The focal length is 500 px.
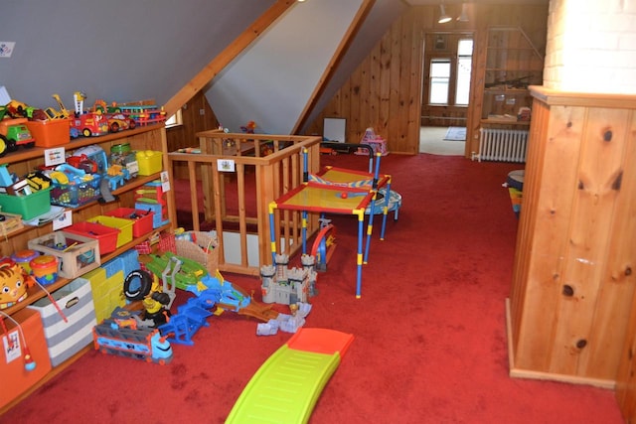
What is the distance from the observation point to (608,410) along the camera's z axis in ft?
7.78

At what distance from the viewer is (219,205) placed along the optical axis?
3.76m

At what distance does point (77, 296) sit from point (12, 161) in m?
0.76

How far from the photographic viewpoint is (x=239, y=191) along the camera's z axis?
3.68 meters

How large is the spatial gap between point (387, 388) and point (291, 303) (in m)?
0.97

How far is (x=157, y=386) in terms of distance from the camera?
8.38 ft

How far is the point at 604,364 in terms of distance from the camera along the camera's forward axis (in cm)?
252

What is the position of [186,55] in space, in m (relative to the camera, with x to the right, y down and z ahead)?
(-0.94, -1.12, 3.59)

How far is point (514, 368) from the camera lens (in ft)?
8.65

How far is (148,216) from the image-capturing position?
11.2 ft

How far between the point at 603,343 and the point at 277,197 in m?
2.32

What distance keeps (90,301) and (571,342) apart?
2.56m

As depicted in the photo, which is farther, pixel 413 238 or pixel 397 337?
pixel 413 238

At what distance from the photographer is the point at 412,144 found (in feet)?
29.0

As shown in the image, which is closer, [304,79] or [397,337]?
[397,337]

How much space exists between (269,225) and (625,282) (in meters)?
2.25

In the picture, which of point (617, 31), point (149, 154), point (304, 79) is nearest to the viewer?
point (617, 31)

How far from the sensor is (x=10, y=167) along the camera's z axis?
2.80 meters

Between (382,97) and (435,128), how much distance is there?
3.98 meters

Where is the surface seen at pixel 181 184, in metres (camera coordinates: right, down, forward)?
(-1.82, -0.37, 6.72)

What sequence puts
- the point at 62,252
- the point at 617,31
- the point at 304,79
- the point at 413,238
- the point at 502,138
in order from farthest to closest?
the point at 502,138 > the point at 304,79 > the point at 413,238 > the point at 62,252 > the point at 617,31

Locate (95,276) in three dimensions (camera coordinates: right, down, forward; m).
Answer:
(-1.27, 0.37, 2.88)

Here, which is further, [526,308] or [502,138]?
[502,138]
